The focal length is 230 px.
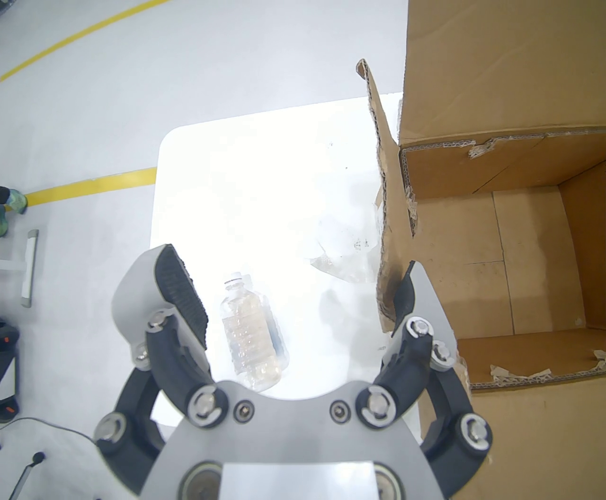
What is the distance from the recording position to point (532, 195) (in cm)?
33.3

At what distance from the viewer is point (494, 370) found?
0.669 feet

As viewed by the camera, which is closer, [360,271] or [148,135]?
[360,271]

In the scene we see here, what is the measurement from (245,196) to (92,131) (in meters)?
1.673

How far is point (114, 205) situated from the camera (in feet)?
4.102

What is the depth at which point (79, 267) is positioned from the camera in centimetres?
123.7

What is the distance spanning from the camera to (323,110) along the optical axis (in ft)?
1.408

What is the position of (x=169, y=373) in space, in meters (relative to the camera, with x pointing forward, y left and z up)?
(0.070, 0.040, -0.039)

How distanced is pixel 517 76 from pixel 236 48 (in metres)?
1.576

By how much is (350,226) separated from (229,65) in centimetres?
140.6

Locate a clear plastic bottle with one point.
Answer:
(249, 331)

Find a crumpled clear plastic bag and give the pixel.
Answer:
[341, 251]

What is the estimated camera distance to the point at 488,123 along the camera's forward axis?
0.207m

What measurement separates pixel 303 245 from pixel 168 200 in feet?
0.976

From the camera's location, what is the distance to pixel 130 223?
1214mm

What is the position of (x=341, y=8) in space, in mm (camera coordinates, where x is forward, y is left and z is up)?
(1161, -257, 1359)

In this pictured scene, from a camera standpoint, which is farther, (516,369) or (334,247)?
(334,247)

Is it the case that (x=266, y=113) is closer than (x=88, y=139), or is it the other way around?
(x=266, y=113)

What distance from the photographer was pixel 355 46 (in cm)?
111.3
